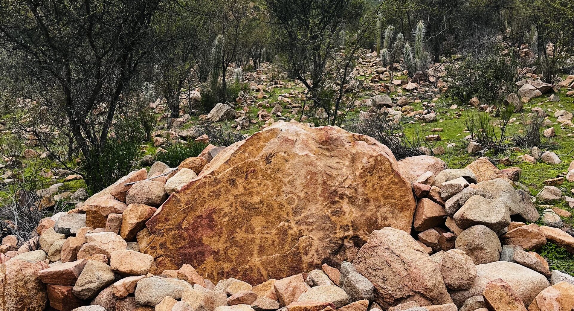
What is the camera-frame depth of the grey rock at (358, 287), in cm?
277.0
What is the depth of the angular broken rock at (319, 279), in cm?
313.7
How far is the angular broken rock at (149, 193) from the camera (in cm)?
372.7
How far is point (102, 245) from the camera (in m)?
3.19
